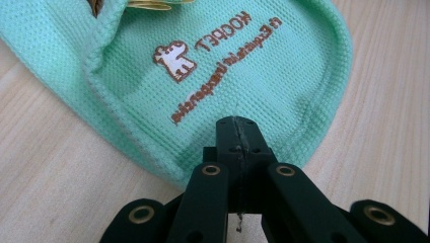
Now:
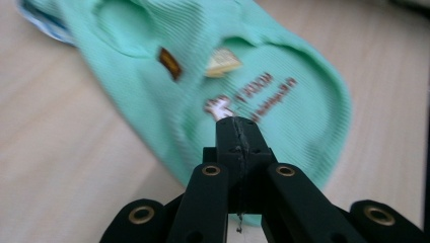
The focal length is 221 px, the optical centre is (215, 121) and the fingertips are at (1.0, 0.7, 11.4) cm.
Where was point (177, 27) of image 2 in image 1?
out of view
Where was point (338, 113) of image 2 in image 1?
[334, 59]
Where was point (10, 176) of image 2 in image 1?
out of view
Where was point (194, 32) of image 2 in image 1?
out of view
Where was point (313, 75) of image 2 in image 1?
[304, 12]
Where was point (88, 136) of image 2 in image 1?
out of view
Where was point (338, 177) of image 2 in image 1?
[331, 133]
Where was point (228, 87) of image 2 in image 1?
[186, 31]
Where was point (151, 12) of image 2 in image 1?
out of view
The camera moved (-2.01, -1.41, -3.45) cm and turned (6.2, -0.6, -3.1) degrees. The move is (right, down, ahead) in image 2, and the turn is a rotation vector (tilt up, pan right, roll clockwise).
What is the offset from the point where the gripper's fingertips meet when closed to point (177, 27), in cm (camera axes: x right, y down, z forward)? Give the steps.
Same point in image 1: out of view, so can't triangulate
Estimated depth ≈ 17.5 cm
Right of the camera = (x - centre x) × depth / focal length = (177 - 215) × 17.5 / 221 = -3.0 cm
Down from the camera = (y - centre y) × depth / focal length = (27 - 121) × 17.5 / 221 = -7.4 cm
Offset = (right, down, depth) - fingertips = (-3.0, -7.4, 17.5) - (1.0, 0.7, 11.4) = (-4.0, -8.1, 6.1) cm
Would the fingertips close on that exact spot? no
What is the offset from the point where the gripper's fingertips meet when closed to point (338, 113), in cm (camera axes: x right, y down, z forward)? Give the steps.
Same point in image 1: (334, 59)
Lens distortion: small
With the camera's turn undone = (334, 59) rotated by (-6.2, 0.6, 3.1) degrees = (337, 90)
Shift in y = 90 - 113 = -23 px
Pixels from centre = 90 - 121 = -31 px
Depth = (focal length × move down - pixels from centre × move ahead) / shift = (221 × (-1.41) - (-31) × (-3.45)) / (-23) = (-311.61 - 106.95) / (-23) = -418.56 / (-23) = 18.2 cm
Right of the camera = (x - centre x) × depth / focal length = (338 - 215) × 18.2 / 221 = 10.1 cm
Down from the camera = (y - centre y) × depth / focal length = (113 - 121) × 18.2 / 221 = -0.7 cm
Offset = (right, down, depth) - fingertips = (10.1, -0.7, 18.2) - (1.0, 0.7, 11.4) = (9.1, -1.4, 6.8) cm
Would the fingertips close on that exact spot? no
